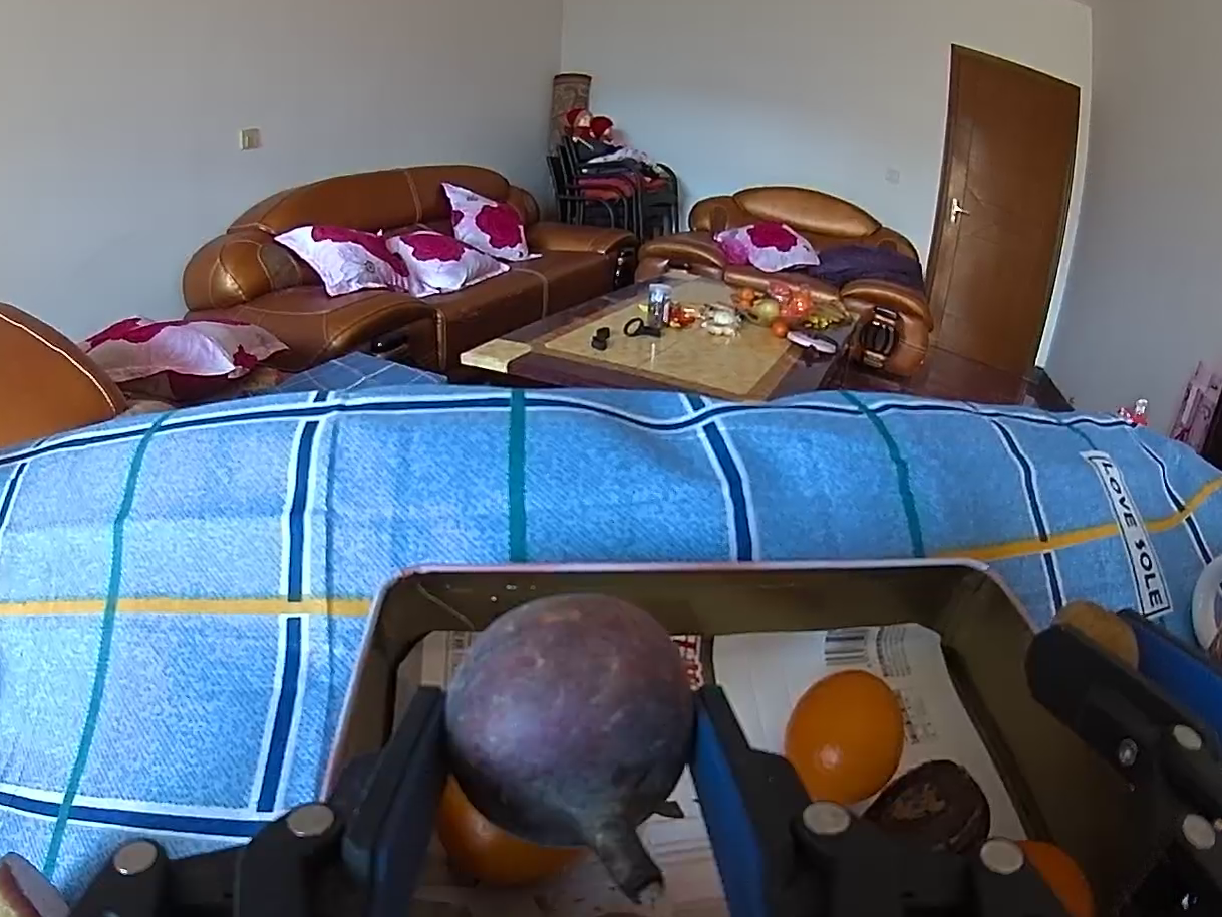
From the camera's view, to catch the dark brown fruit seen at column 572, row 695 before it topples sideways into the small dark shiny fruit seen at column 934, row 805, put the support on its right or left side?
right
If the small dark shiny fruit seen at column 934, row 805 were knocked directly away from the dark brown fruit seen at column 572, row 695, would it slide toward the right or left edge of the picture?
right
